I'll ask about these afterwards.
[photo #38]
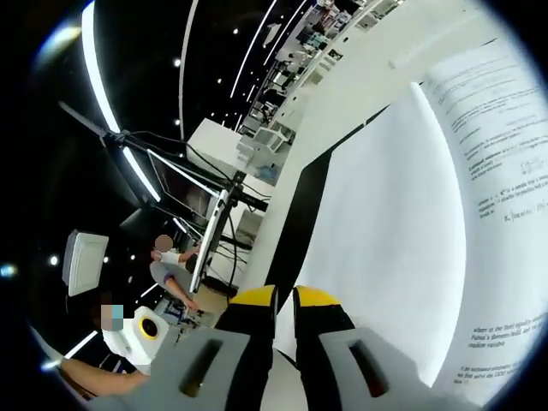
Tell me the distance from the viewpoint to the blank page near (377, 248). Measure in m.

0.12

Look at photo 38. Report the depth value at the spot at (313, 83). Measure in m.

2.18

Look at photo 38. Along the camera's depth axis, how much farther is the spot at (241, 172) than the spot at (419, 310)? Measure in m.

4.08

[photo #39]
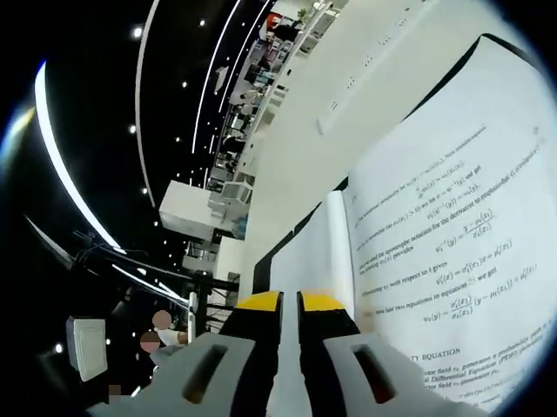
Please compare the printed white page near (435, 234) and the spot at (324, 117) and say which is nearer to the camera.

printed white page near (435, 234)

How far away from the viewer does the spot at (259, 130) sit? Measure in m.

2.33

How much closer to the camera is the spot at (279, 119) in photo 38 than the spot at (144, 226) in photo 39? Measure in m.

0.81

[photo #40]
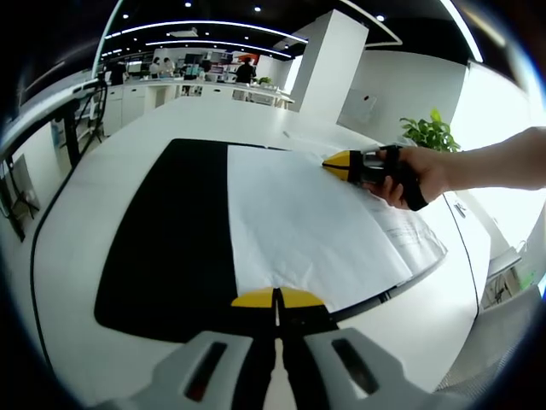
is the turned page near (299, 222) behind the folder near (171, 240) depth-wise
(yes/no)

yes

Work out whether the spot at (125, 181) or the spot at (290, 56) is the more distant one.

spot at (290, 56)

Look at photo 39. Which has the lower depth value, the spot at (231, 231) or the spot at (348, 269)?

spot at (348, 269)

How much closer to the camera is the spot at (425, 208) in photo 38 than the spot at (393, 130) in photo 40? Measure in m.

2.16

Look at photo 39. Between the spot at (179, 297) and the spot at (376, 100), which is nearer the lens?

spot at (376, 100)

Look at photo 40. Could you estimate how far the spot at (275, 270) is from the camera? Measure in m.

0.14

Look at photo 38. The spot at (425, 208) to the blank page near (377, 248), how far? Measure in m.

0.05

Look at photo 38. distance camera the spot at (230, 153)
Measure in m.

4.07

